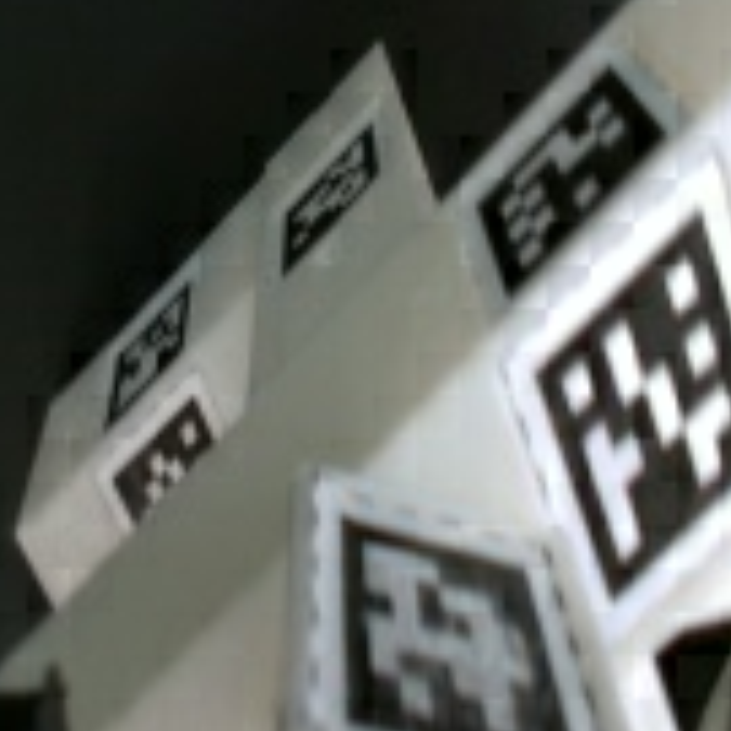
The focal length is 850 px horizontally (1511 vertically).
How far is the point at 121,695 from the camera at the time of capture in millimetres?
107

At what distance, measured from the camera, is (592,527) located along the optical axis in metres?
0.10

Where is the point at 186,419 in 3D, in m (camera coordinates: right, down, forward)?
(-0.037, 0.006, 0.177)

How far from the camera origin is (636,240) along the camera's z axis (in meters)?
0.10

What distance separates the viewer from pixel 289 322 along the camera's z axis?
0.470 feet

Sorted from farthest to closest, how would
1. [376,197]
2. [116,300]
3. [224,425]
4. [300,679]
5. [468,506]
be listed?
[116,300]
[224,425]
[376,197]
[468,506]
[300,679]

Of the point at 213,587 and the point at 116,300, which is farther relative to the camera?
the point at 116,300

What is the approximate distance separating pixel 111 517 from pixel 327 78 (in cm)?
7.2

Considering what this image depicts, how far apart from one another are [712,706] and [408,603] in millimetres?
171

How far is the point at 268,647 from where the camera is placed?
0.10 metres

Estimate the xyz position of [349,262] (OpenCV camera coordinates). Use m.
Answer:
(-0.003, -0.010, 0.143)

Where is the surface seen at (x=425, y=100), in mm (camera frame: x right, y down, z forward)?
(13, -34, 192)

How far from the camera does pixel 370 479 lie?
0.331ft

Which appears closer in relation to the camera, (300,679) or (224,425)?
(300,679)

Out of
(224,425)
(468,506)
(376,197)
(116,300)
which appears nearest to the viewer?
(468,506)

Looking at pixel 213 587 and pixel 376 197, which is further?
pixel 376 197

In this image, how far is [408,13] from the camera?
7.38 inches

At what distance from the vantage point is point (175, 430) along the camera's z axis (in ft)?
0.58

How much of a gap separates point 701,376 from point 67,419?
14.2 cm

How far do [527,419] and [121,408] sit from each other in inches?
4.23

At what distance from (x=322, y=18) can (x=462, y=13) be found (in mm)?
31

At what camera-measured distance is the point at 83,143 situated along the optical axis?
0.19 m
